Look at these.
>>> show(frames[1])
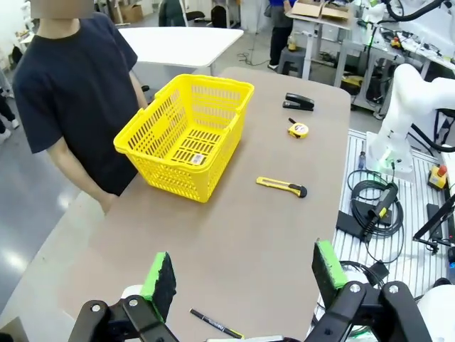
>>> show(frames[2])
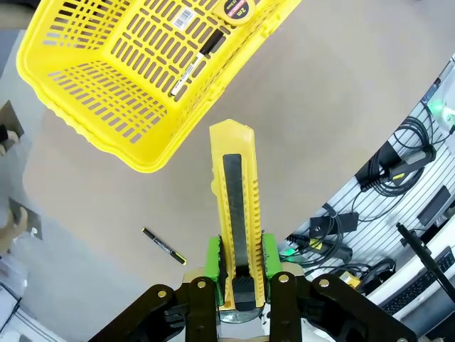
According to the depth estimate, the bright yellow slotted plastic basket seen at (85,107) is 11.3 in from the camera.
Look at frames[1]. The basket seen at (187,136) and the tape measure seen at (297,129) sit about 14.6 in from each other.
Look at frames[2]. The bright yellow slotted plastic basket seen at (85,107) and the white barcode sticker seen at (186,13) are 9.2 in apart.
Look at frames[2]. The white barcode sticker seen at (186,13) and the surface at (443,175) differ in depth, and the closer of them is the white barcode sticker seen at (186,13).
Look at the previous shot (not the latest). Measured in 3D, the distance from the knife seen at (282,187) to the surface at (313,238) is 6.6 in.
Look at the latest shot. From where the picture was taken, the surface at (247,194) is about 4.8 in away.
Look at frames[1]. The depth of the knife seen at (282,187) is 27.6 in.
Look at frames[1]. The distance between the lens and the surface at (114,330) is 3.4 in.
